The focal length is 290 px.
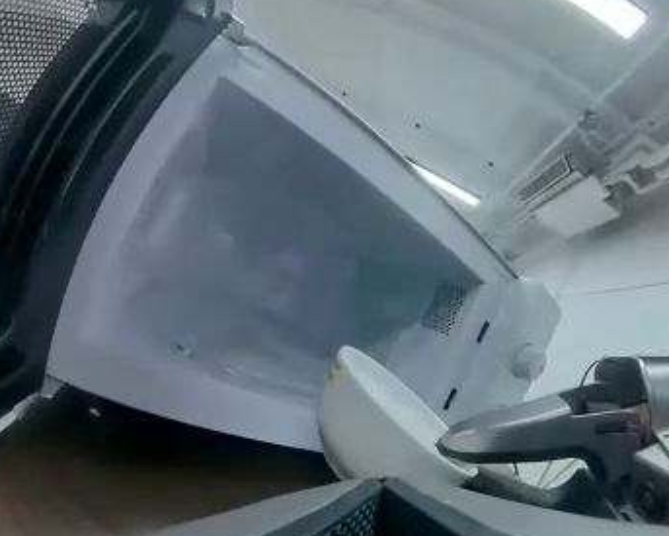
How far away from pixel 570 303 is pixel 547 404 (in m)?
3.16

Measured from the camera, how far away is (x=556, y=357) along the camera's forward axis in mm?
2161

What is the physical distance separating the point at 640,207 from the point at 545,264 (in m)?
1.47

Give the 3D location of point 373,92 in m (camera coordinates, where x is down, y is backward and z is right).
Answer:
(-2.116, -3.392, 0.401)

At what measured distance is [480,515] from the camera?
0.06 meters

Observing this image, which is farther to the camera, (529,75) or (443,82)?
(443,82)

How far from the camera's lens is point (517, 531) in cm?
4.4

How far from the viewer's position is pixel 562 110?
2.08 metres

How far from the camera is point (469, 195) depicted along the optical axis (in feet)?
11.31

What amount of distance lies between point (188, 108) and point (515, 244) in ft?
15.45

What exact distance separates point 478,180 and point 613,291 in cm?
225.4

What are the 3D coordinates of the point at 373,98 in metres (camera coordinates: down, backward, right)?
(-2.090, -3.481, 0.414)

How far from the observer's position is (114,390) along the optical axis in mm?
156

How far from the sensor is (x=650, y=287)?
144.5 cm

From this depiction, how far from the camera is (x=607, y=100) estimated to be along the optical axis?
1.70m

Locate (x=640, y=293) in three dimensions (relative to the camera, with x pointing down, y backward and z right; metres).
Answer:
(0.067, -1.521, 2.279)

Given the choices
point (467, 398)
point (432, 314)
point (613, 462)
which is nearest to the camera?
point (613, 462)

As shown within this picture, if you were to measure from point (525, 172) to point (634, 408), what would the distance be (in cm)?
338.5

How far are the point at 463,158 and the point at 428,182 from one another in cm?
383.4

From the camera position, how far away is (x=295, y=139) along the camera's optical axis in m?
0.20

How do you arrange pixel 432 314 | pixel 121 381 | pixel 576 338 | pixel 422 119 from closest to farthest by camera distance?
1. pixel 121 381
2. pixel 432 314
3. pixel 576 338
4. pixel 422 119

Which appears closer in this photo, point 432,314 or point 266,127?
point 266,127

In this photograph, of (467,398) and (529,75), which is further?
(529,75)
